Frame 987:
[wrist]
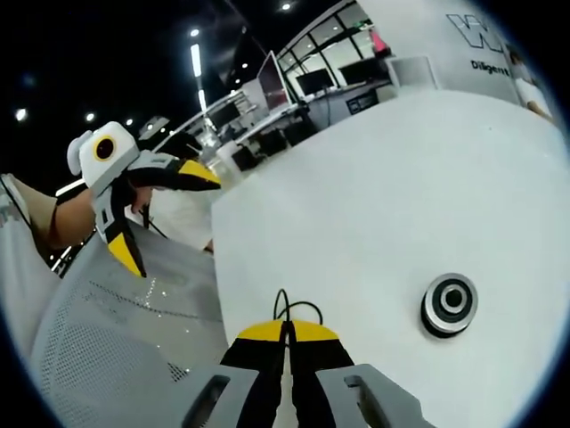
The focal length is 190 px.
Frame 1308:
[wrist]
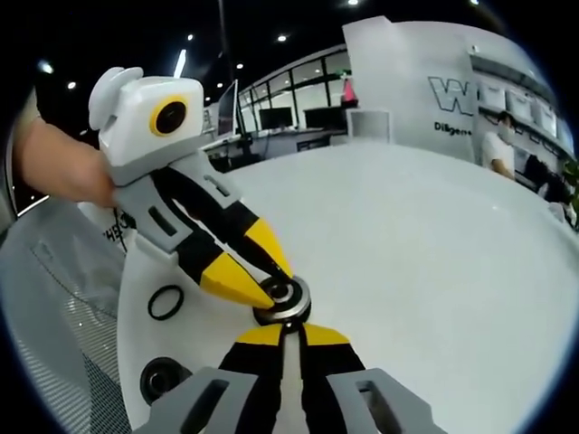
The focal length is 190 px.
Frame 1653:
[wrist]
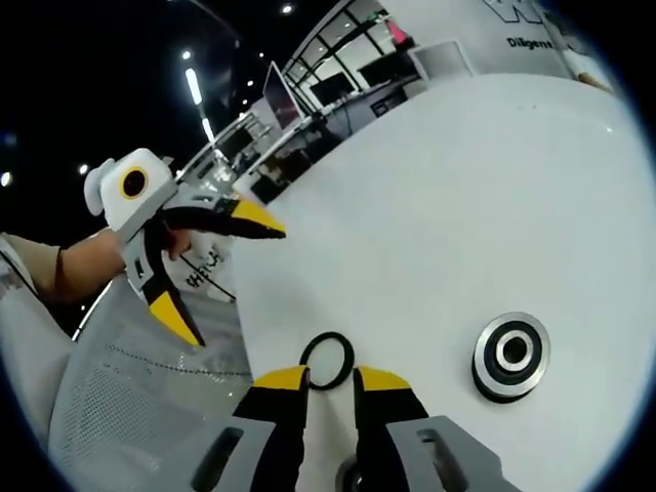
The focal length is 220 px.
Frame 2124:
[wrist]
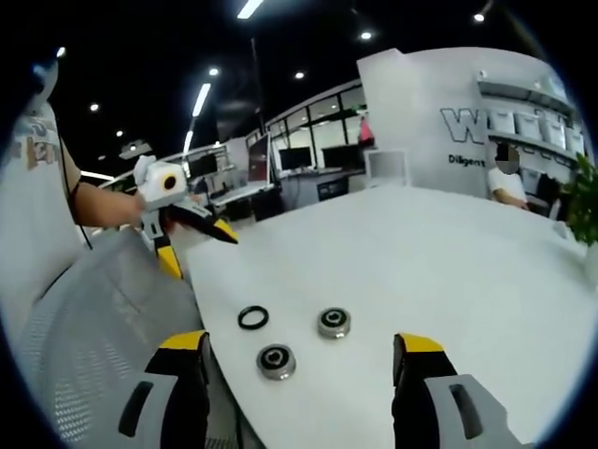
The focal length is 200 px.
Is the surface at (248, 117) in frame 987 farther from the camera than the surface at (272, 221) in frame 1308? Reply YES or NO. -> YES
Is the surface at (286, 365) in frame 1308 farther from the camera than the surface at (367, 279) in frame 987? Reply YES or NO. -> NO
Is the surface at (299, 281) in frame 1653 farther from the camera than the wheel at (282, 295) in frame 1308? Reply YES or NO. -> YES
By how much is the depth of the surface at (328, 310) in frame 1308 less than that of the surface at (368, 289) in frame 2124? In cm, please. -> 15.9 cm
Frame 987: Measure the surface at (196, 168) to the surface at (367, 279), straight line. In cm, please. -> Roughly 18.8 cm
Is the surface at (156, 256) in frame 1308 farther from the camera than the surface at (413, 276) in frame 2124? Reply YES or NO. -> NO
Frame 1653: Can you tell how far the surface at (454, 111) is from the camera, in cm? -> Roughly 32.1 cm
